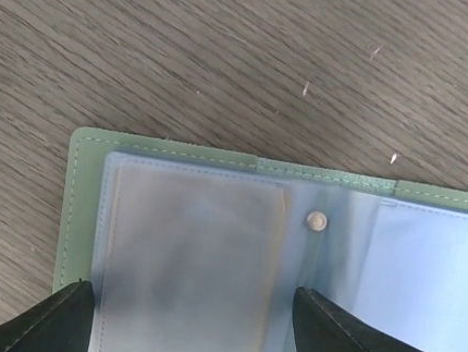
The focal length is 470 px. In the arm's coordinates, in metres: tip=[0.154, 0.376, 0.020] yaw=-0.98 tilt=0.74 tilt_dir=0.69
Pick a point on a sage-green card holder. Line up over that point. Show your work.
Sage-green card holder: pixel (202, 229)
Where the gripper would land: (189, 295)
Offset right in the picture ≈ 0.005 m
Offset up in the picture ≈ 0.022 m
Picture right, in the arm's axes = (cos(yaw), sin(yaw)) = (cos(-0.98), sin(-0.98)) = (0.557, -0.830)
Picture up, in the arm's axes = (-sin(yaw), cos(yaw)) = (0.830, 0.557)
Move = offset right × picture right + offset up × picture up = 0.005 × (0.557, -0.830) + 0.022 × (0.830, 0.557) = (0.021, 0.008) m
Goal = tip + move = (0.154, 0.376) + (0.021, 0.008) = (0.175, 0.384) m
Length of the move = √(0.021² + 0.008²) = 0.022 m
Lined up to begin with (within 0.02 m)? 0.022 ≥ 0.02, so no
